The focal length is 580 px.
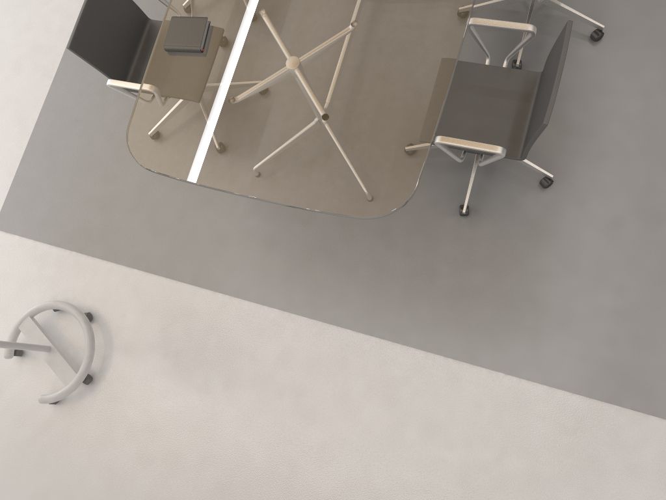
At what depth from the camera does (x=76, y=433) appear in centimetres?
306

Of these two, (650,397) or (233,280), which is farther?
(233,280)

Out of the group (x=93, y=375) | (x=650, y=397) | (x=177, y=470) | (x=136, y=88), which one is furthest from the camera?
(x=93, y=375)

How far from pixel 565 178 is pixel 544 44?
737mm

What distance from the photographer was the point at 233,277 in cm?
306

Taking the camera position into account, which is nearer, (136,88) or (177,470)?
(136,88)

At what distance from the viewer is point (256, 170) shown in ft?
7.75

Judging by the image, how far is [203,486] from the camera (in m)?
2.84

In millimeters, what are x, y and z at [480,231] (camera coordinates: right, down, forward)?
(724, -91, 2821)

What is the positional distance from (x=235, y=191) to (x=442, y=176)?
3.68 ft

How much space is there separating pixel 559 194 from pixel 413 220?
71 cm

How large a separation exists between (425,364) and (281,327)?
29.4 inches

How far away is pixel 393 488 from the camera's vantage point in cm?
264

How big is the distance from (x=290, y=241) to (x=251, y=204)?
12.5 inches

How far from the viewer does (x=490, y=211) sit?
9.30 ft

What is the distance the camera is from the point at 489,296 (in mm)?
2742

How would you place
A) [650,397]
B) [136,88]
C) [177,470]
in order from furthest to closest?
1. [177,470]
2. [136,88]
3. [650,397]

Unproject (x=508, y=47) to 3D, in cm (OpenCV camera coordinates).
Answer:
(92, -106, 301)

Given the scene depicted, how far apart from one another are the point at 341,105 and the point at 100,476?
223 cm

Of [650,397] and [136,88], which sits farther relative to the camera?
[136,88]

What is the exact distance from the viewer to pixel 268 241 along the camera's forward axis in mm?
3059

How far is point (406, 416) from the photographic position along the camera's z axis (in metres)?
2.70

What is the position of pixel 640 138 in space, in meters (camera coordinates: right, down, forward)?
(1.47, -0.53, 2.75)
